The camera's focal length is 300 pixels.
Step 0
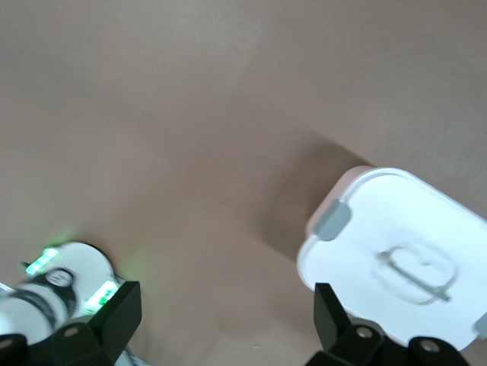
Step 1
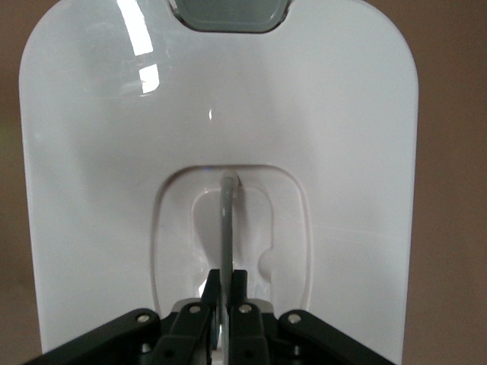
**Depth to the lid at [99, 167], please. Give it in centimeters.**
roughly 16.3 cm

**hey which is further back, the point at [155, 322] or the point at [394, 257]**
the point at [394, 257]

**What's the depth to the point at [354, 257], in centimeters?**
roughly 18.0 cm

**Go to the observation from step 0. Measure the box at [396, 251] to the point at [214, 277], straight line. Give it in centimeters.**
roughly 38.6 cm

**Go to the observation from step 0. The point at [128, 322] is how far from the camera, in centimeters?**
roughly 13.5 cm

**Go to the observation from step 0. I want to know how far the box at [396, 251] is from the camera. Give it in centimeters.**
roughly 45.3 cm

